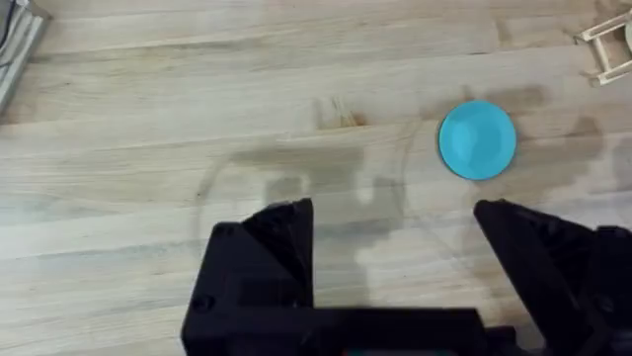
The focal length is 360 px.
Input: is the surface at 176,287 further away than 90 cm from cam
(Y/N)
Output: N
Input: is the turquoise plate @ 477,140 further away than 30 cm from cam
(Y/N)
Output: Y
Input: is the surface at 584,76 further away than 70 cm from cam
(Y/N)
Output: N
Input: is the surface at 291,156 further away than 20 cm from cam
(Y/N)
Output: Y
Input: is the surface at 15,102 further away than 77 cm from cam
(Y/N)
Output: N
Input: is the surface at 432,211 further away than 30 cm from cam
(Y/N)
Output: Y
